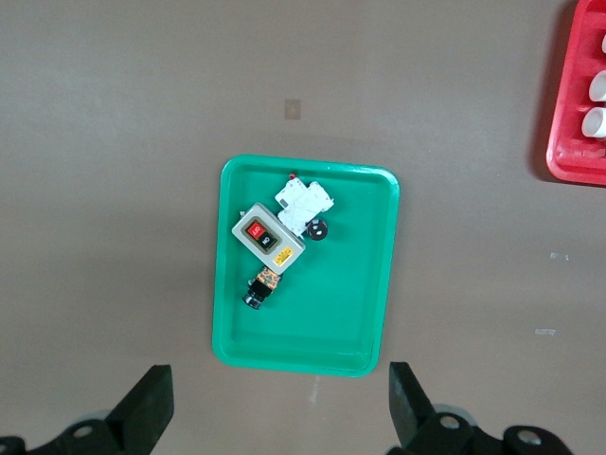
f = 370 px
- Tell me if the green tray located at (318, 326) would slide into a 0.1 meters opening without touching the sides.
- No
